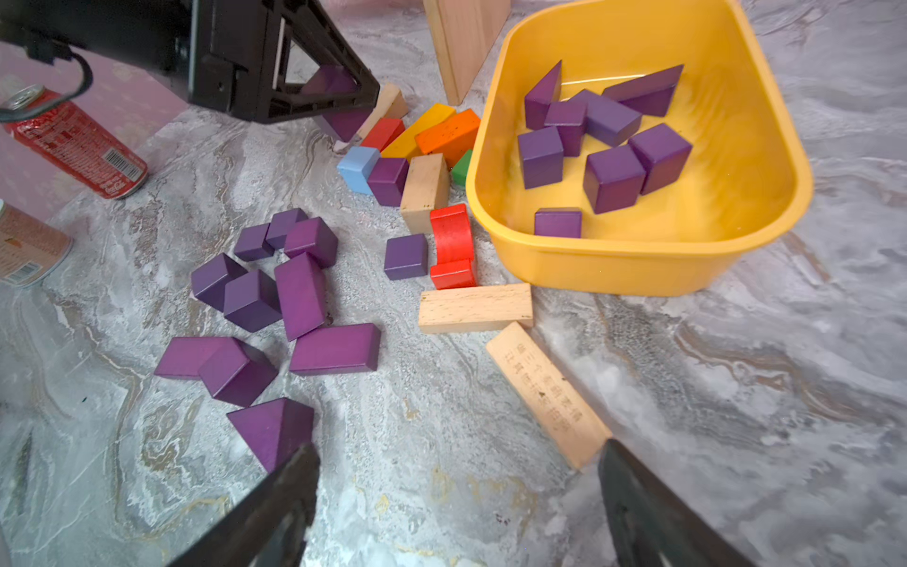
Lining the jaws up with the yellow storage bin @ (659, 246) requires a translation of 92 mm to the right and 35 mm up.
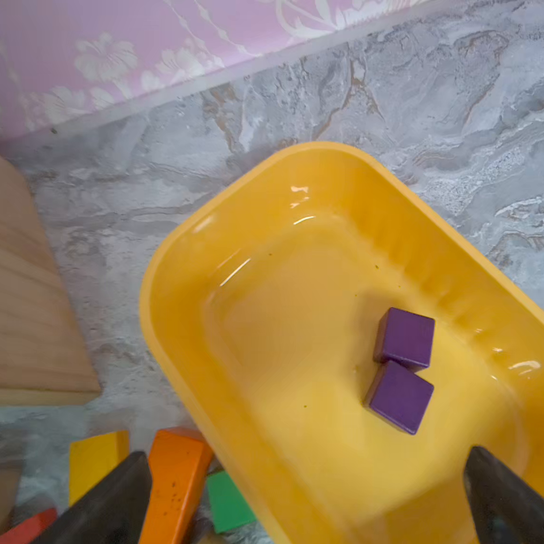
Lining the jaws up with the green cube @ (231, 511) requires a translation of 44 mm to the left and 104 mm down.
